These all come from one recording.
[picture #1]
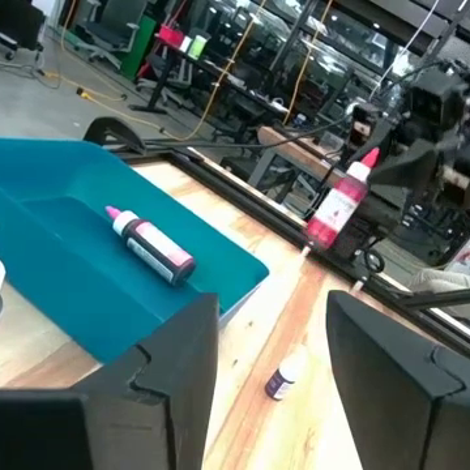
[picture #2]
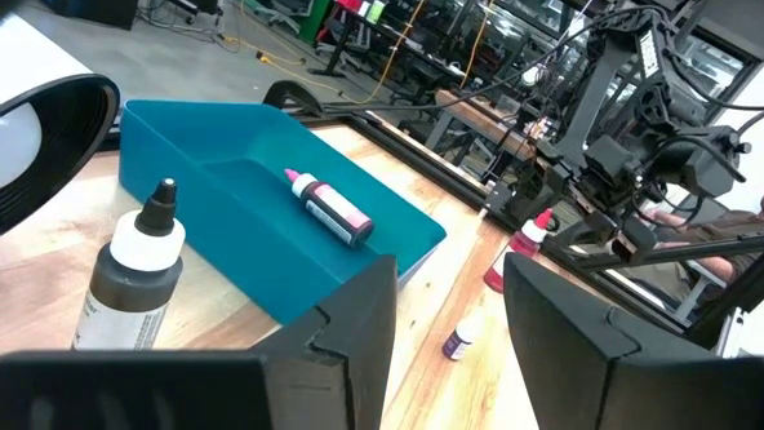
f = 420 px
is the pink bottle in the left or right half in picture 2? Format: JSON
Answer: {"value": "right"}
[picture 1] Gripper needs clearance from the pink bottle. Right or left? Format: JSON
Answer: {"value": "left"}
